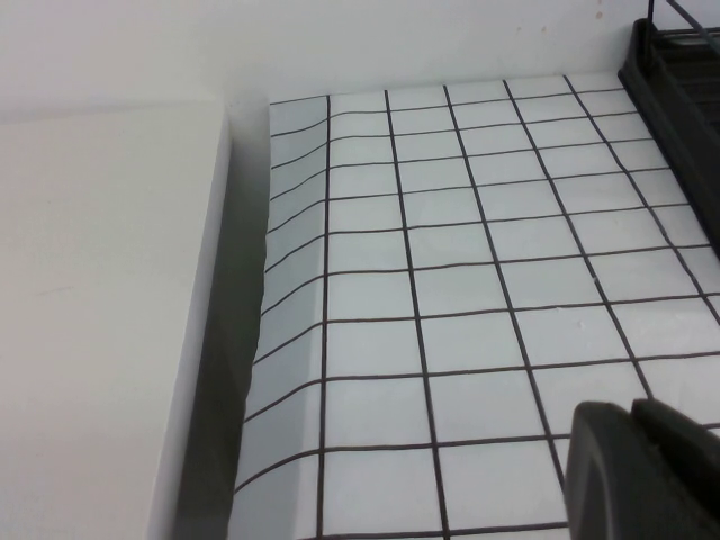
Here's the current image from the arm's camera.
Going straight from the gridded table @ (450, 258) to the spot at (141, 172) covers 24.2 cm.
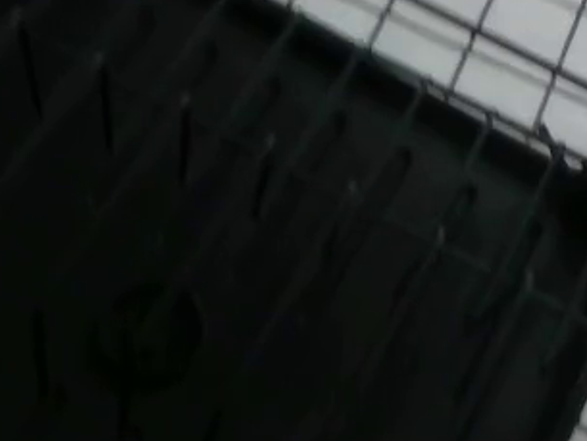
Going straight from the spot at (35, 14) to the rack @ (154, 280) covers 11.2 cm.
